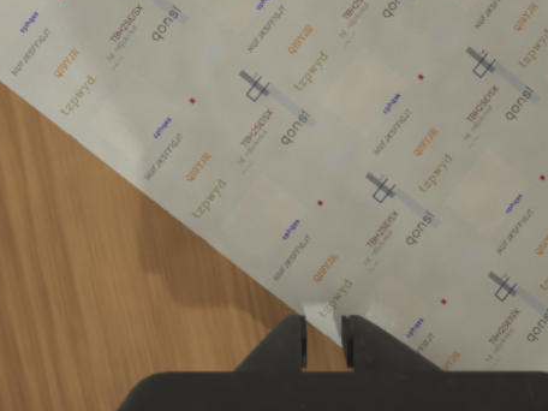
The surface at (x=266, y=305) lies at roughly 6 inches from the camera.
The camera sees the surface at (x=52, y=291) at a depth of 6 inches.
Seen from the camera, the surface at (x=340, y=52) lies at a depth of 6 inches.
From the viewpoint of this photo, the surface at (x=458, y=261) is 6 inches away.
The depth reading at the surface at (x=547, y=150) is 6 inches.
